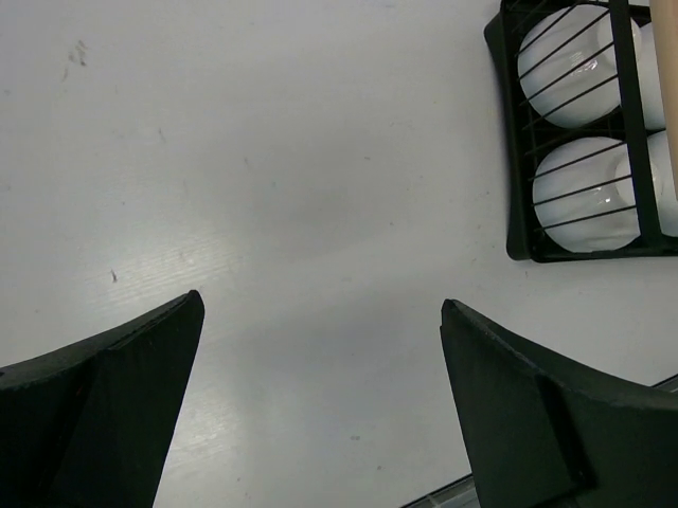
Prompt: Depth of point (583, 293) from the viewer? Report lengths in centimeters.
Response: 48.6 centimetres

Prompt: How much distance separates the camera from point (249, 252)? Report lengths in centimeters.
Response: 41.1 centimetres

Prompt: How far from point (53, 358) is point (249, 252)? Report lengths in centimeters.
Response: 32.6 centimetres

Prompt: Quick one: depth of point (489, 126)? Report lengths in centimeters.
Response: 47.8 centimetres

